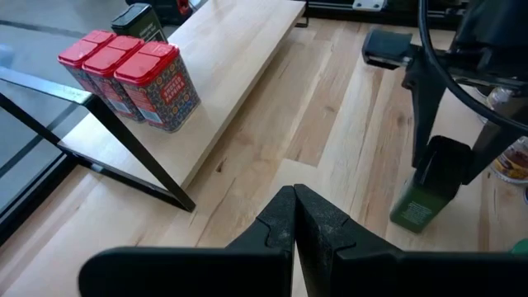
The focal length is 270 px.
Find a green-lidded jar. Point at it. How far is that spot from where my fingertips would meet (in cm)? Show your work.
Where the fingertips would meet: at (290, 197), depth ≈ 11.0 cm
Green-lidded jar: at (136, 23), depth ≈ 34.1 cm
Forward = object depth - fingertip depth = 34.1 - 11.0 = 23.1 cm
Right of the fingertips ≈ -17.7 cm
Down from the fingertips ≈ -18.3 cm
Total distance = √(forward² + right² + down²) = √(23.1² + (-17.7)² + (-18.3)²) = 34.4 cm
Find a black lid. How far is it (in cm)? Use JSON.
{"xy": [444, 162], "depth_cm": 21.5}
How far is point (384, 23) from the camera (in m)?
0.476
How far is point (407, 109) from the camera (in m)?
0.357
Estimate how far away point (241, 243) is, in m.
0.060
